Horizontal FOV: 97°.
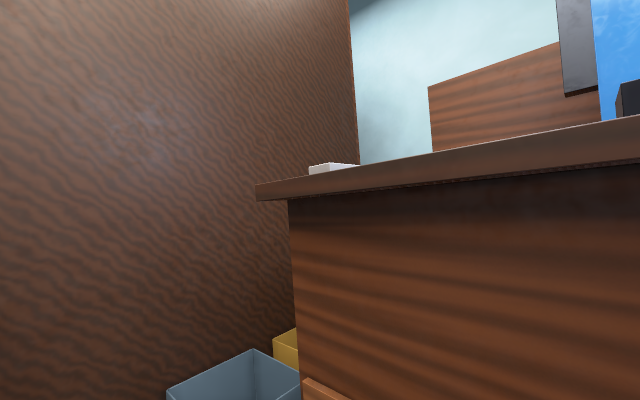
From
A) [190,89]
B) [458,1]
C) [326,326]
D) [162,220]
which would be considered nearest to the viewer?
[326,326]

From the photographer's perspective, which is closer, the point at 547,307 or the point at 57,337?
the point at 547,307

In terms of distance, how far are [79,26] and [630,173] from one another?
1144mm

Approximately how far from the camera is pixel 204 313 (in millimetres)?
936

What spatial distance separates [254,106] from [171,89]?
0.31 metres

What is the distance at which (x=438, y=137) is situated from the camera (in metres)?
1.26

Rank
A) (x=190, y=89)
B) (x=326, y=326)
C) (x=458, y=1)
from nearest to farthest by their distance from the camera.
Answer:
(x=326, y=326)
(x=190, y=89)
(x=458, y=1)

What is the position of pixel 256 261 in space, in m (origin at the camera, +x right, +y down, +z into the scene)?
(-0.242, 0.235, 1.092)

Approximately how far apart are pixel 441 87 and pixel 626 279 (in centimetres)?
111.3

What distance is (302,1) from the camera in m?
1.38

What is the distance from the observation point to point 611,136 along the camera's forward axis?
0.878ft

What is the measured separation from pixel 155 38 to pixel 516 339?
114.8 cm

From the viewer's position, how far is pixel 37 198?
0.67m

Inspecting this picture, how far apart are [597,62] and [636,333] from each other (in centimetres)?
64.8

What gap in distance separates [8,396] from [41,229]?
0.36 meters

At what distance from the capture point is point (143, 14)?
0.86 meters

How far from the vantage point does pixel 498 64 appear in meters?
1.10

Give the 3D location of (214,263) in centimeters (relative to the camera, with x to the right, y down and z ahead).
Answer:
(-35.8, 21.6, 97.1)

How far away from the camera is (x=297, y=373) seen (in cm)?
87.2

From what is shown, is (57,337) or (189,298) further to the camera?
(189,298)

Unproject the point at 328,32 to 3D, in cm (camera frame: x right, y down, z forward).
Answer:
(4.5, -88.1, 150.3)

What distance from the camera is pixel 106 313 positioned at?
0.75 meters

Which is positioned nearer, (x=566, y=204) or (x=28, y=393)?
(x=566, y=204)
